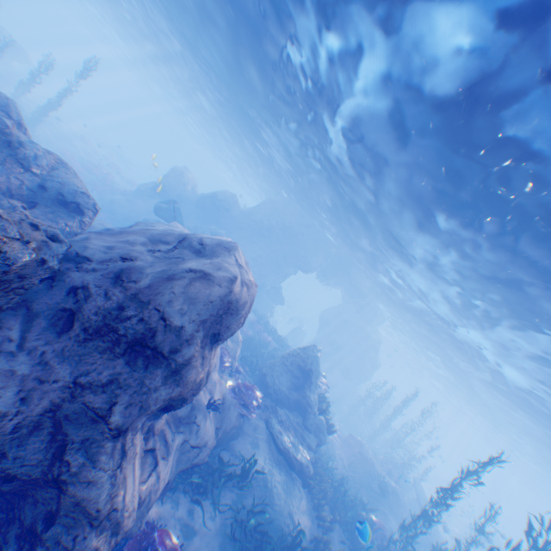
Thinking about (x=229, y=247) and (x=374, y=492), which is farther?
(x=374, y=492)

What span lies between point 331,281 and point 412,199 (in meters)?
23.8

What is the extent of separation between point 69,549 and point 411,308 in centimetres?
2656

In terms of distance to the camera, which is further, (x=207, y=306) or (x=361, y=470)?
(x=361, y=470)

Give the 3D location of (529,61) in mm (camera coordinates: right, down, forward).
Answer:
(5209, -4395, 5660)

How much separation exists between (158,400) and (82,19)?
7842 cm

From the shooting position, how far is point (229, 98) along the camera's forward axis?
21453mm

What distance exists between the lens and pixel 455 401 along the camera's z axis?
153 ft

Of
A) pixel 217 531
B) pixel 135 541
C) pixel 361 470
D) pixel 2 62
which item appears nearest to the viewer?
pixel 135 541

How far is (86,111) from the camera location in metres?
64.6

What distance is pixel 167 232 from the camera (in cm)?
686

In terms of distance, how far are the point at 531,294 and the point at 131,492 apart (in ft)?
47.4

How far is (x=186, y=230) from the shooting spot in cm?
1231

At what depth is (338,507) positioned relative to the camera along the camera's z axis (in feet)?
39.6

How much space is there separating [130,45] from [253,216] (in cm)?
2958

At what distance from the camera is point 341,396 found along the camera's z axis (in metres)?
32.8

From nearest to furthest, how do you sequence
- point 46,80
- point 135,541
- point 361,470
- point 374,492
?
point 135,541
point 374,492
point 361,470
point 46,80

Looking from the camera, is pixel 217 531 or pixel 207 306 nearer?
pixel 207 306

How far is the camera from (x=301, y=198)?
26.7 m

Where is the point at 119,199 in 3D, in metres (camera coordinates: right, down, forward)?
(-14.06, -6.86, 24.80)

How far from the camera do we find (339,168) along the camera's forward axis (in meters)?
15.8

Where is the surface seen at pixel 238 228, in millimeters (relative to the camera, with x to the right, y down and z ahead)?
(-3908, -4896, 28750)

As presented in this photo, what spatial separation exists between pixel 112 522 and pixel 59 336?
10.2 ft
